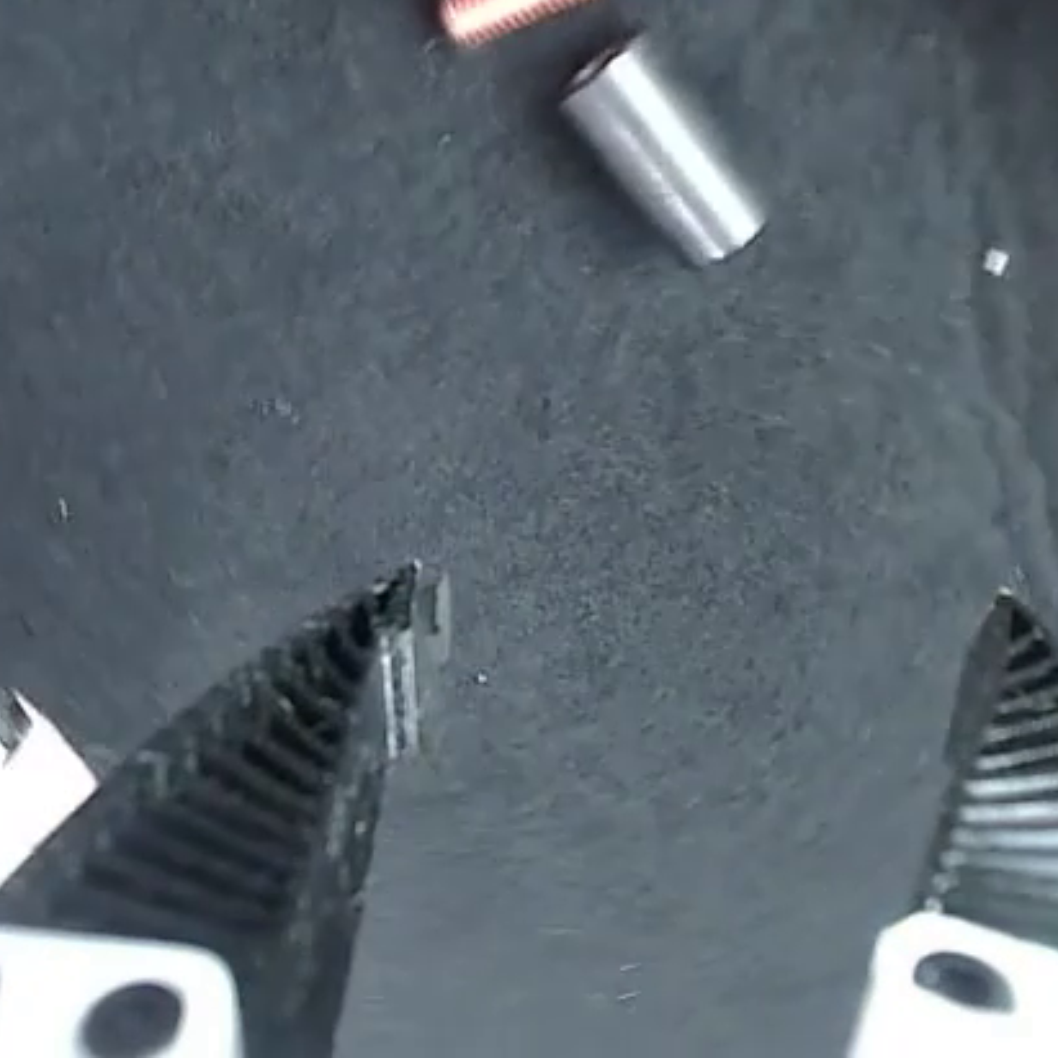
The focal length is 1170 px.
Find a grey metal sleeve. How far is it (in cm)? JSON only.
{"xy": [665, 155], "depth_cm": 19.3}
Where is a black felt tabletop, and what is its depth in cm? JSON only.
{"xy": [63, 209], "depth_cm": 20.1}
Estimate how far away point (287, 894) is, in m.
0.088
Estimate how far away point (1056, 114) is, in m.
0.198
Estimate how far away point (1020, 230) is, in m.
0.207
